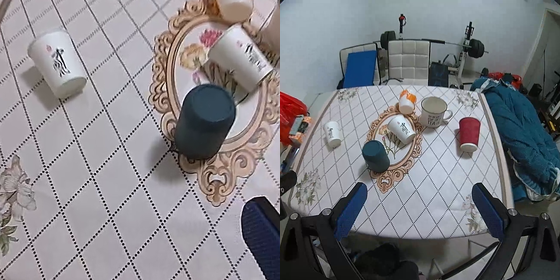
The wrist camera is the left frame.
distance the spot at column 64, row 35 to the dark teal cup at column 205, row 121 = 25 centimeters.
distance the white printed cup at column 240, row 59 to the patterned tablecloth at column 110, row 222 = 29 centimeters.
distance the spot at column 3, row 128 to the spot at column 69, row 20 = 23 centimeters.
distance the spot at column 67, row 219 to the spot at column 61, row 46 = 24 centimeters.
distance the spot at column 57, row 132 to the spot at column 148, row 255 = 21 centimeters.
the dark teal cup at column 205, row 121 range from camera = 35 centimeters.
